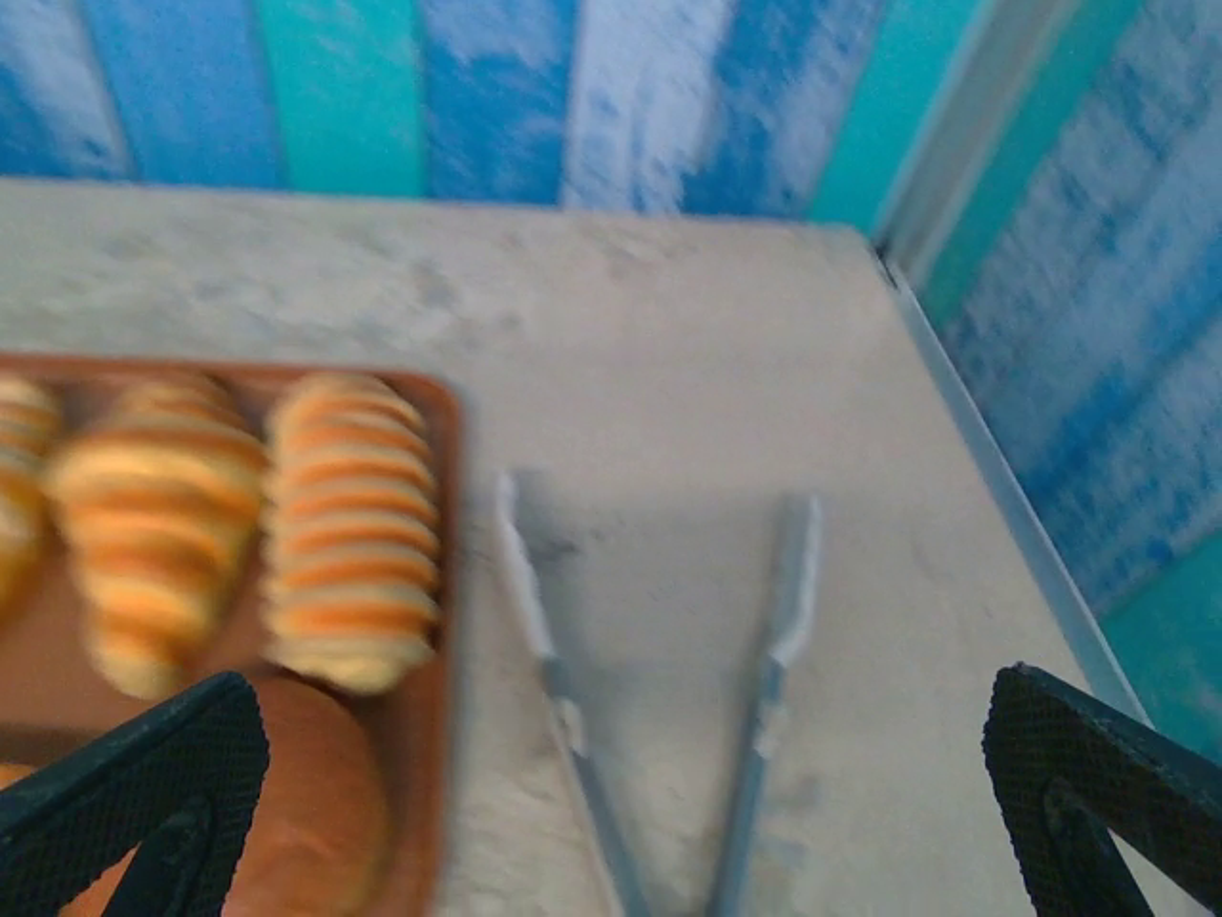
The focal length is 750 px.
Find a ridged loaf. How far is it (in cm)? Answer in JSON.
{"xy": [352, 528], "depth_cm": 29.1}
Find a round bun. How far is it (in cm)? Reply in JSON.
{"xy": [316, 812], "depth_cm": 22.7}
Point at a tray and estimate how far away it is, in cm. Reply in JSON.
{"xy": [442, 661], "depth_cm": 29.6}
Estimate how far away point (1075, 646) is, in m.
0.362
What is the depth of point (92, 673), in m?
0.281
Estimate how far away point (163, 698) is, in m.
0.280
